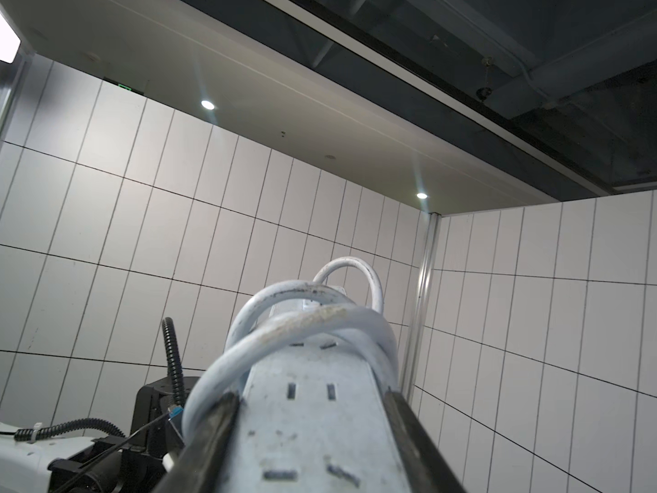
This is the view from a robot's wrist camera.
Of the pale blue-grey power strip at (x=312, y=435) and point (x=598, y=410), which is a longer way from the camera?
point (x=598, y=410)
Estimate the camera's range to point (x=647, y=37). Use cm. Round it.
about 172 cm
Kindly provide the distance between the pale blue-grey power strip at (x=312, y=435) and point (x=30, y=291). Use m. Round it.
about 0.71 m
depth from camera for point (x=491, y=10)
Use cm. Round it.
about 195 cm
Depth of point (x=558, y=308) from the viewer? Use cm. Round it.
about 63 cm
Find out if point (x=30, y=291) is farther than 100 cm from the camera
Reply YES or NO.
NO
